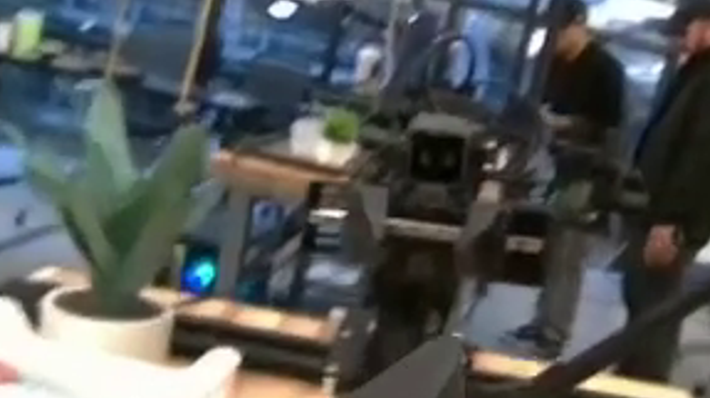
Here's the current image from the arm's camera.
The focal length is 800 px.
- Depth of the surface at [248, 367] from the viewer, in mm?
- 793 millimeters
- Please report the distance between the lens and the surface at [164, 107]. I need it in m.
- 4.883 meters
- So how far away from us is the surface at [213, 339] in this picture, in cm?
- 81.7 centimeters
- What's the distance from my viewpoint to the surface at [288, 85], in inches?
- 181.4 inches
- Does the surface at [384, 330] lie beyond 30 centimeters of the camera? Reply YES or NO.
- YES
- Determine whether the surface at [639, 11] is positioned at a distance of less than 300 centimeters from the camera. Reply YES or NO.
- NO
